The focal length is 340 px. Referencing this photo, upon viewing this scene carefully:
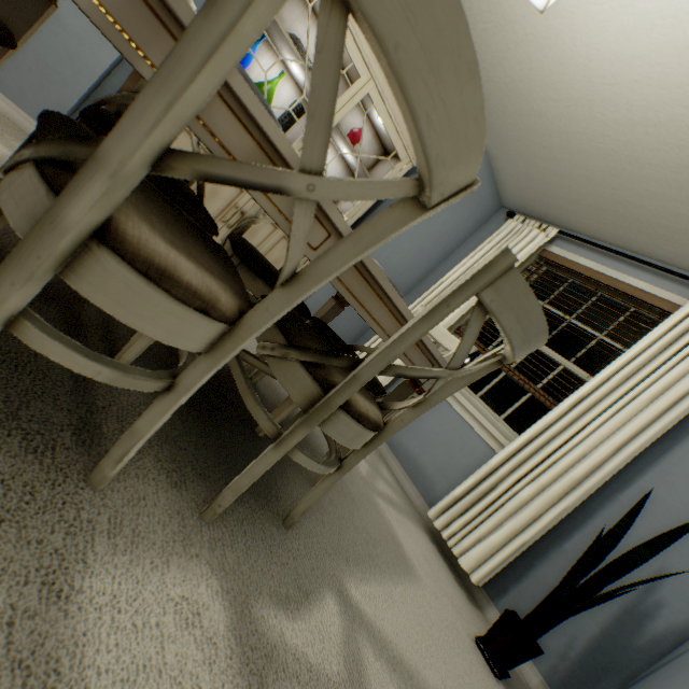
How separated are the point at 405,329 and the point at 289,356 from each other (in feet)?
1.06

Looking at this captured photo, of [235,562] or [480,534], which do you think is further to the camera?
[480,534]

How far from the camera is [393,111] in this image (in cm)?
261

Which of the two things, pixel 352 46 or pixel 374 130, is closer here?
pixel 352 46

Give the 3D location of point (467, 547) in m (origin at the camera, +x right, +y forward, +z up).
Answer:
(0.74, 2.06, -1.21)

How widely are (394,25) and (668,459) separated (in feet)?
8.42

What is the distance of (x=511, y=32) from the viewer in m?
2.11

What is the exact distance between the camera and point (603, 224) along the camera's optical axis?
8.70ft

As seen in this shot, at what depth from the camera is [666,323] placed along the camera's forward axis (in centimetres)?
211

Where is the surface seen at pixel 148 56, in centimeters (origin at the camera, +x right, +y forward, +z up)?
(-32, 56, 47)

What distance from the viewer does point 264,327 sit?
683 millimetres

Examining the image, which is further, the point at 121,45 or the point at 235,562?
the point at 235,562

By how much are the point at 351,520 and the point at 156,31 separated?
1.67 meters

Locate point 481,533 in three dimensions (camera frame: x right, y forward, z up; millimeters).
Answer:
(818, 2053, -1126)

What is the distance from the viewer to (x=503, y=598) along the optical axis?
6.66ft

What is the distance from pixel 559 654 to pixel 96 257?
263cm

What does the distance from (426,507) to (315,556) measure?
1.60 m

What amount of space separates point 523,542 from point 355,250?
2.07 m

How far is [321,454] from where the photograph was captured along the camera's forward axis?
1839 mm

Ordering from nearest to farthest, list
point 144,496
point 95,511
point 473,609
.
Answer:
point 95,511
point 144,496
point 473,609

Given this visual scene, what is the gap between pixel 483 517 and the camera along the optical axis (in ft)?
6.84

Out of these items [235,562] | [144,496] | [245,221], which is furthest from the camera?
[245,221]

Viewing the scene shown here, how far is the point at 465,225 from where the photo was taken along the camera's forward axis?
350cm
